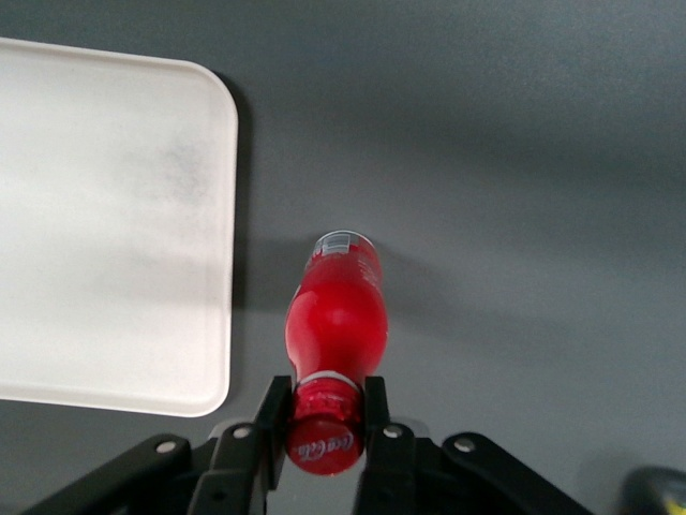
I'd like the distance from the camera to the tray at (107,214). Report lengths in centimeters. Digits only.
29.5

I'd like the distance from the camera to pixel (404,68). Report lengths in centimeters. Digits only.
26.6

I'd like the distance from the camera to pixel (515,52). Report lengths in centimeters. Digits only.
26.3

